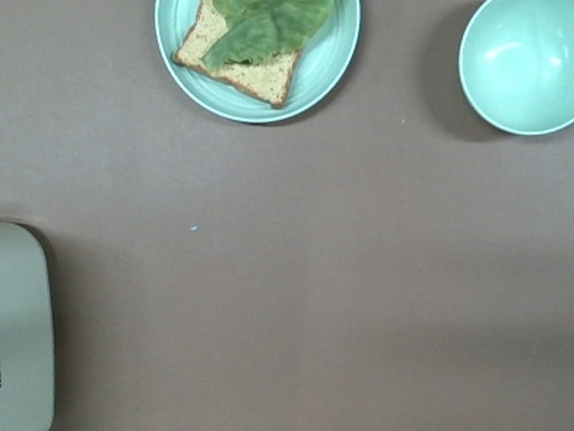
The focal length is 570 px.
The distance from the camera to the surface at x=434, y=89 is 58 cm.
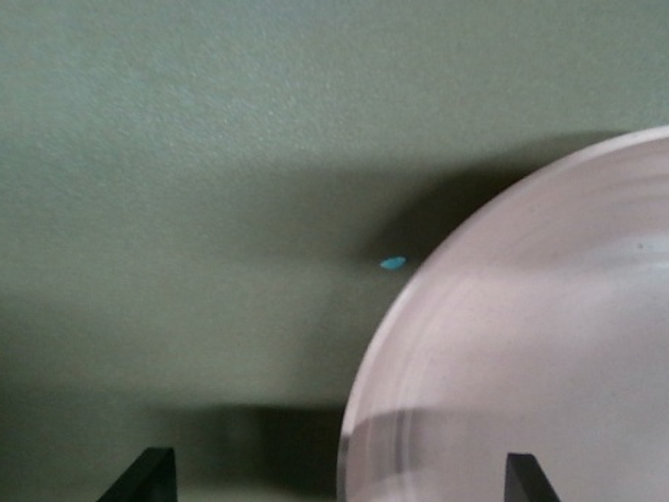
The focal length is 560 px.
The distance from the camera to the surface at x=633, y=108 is 16 cm.
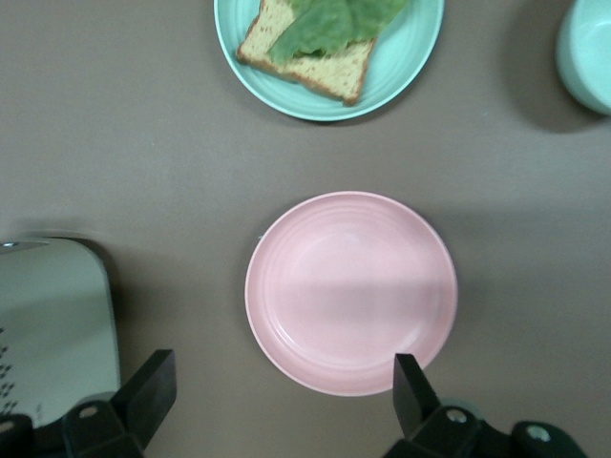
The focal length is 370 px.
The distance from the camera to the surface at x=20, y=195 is 38 cm.
